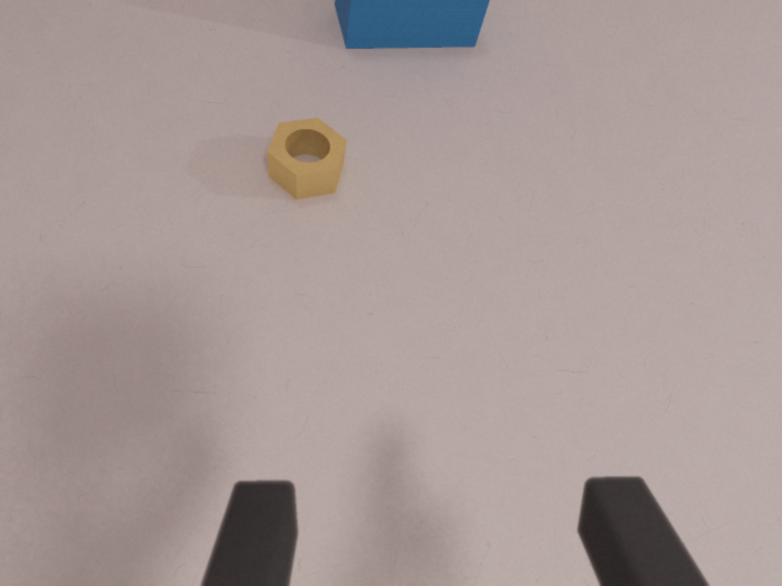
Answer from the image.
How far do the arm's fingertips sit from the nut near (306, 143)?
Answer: 27.1 cm.
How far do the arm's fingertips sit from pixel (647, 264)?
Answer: 28.3 cm.
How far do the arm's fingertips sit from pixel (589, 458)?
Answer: 20.0 cm.
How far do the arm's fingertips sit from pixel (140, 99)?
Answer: 32.7 cm.
